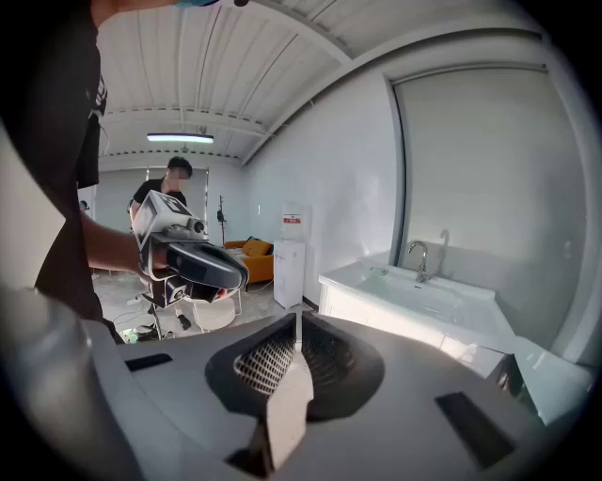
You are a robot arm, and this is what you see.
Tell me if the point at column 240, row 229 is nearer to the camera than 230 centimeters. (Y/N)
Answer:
N.
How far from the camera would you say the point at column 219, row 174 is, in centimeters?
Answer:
About 329.0 centimeters.
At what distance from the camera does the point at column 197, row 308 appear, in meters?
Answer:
About 1.004 meters.
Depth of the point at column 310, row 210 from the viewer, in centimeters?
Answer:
About 161.0 centimeters.
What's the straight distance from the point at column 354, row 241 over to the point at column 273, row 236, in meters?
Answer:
About 1.561 meters.
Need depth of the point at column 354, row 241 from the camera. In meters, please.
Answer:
About 1.185 meters.
